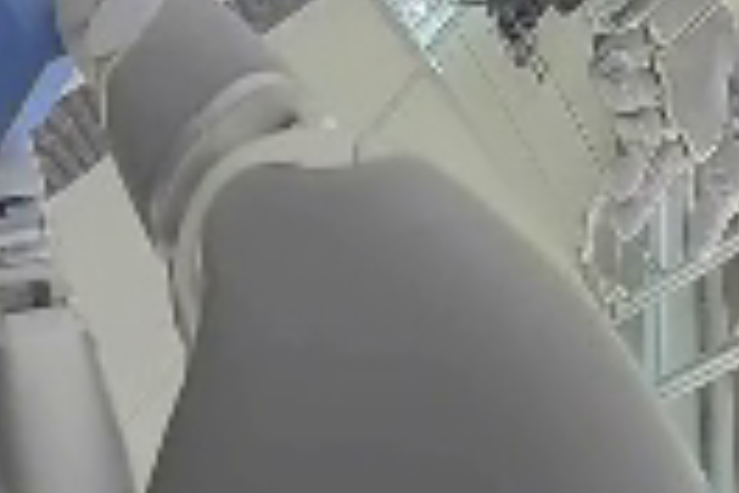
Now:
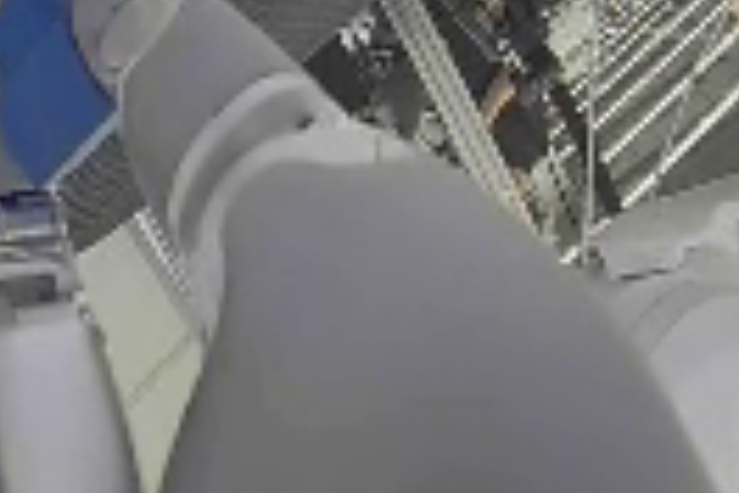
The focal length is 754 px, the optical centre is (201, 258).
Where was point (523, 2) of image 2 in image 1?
out of view
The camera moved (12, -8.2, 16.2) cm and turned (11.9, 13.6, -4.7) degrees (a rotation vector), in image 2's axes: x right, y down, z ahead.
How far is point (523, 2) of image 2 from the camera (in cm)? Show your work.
Match in image 1: out of view, so can't triangulate
Estimated depth ~ 67.9 cm
